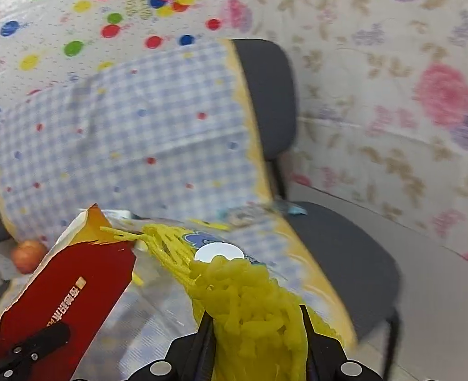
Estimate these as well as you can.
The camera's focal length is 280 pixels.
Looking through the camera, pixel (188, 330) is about 27.8 cm away.
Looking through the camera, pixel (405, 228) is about 49.7 cm away.
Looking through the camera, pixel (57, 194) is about 47.8 cm away.
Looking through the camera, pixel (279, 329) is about 8.6 cm away.
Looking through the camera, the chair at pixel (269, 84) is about 54.3 cm away.
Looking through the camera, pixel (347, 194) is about 62.6 cm away.
